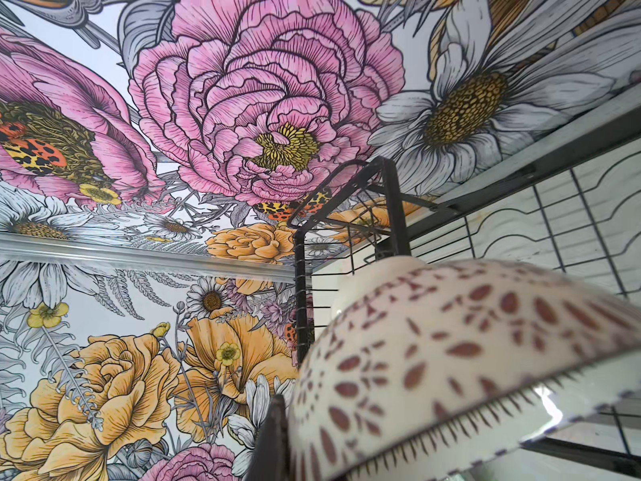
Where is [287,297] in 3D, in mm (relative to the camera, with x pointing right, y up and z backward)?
(-111, -177, -864)

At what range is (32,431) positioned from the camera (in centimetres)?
46.5

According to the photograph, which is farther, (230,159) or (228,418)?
(228,418)

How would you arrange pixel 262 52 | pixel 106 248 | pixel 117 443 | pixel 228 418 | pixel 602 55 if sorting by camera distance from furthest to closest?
pixel 228 418
pixel 106 248
pixel 117 443
pixel 602 55
pixel 262 52

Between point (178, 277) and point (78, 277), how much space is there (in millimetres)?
219

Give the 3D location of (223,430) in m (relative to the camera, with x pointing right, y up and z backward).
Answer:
(-0.249, -0.454, -0.643)

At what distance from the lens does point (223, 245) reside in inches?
26.80

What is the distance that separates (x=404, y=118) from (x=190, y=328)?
66.5cm

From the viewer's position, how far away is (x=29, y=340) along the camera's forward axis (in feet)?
1.659

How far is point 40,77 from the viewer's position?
0.259m

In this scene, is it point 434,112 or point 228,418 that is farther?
point 228,418

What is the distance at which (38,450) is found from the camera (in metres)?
0.462

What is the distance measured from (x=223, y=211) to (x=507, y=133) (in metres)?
0.473

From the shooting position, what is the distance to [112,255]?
618mm

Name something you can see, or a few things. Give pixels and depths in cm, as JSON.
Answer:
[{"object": "dark-and-white bowl", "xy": [479, 353], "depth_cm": 5.2}]

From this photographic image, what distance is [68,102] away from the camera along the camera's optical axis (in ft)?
0.938

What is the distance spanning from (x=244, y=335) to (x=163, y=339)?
21.2 cm

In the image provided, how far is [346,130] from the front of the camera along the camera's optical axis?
363 millimetres
